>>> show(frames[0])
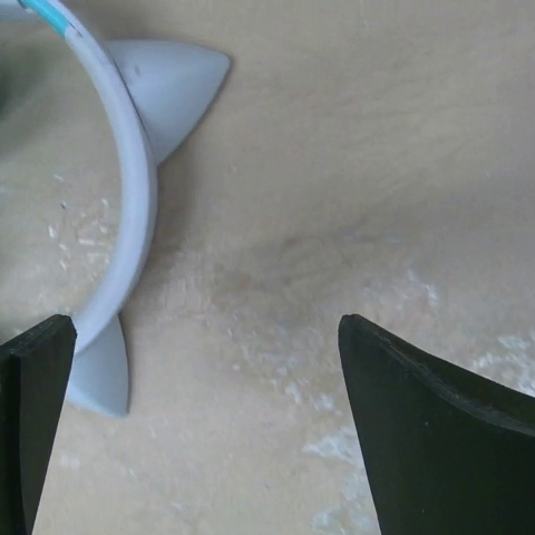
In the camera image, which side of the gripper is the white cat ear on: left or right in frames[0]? left
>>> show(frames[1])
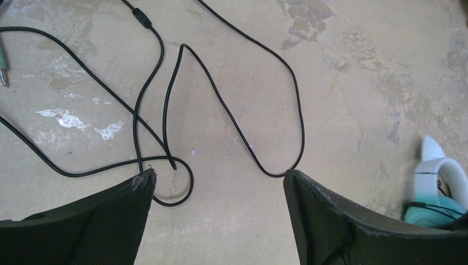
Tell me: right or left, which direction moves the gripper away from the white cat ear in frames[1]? left
